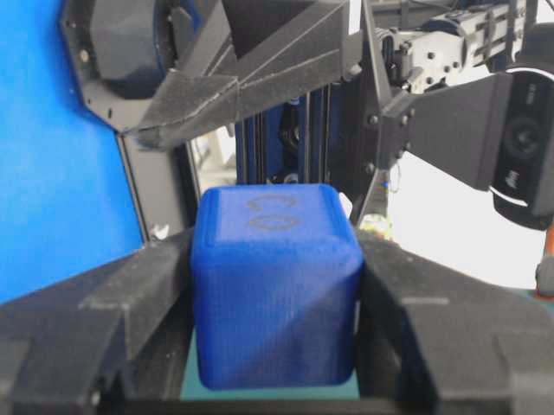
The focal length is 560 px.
Query: Let's figure out how wide the small dark-blue rounded cube @ 276,295 is. A rough figure will do. Answer in a sentence.
Result: The width of the small dark-blue rounded cube @ 276,295 is 34mm.
Query: Tell me the distance from the camera to the small dark-blue rounded cube @ 276,295. A rough figure will do. Answer in a sentence.
Result: In camera coordinates, the small dark-blue rounded cube @ 276,295 has a depth of 114mm.
Query: Whats the length of the small dark-blue rounded cube @ 276,295
A rough figure will do. Answer in a sentence.
Result: The longest side of the small dark-blue rounded cube @ 276,295 is approximately 49mm.
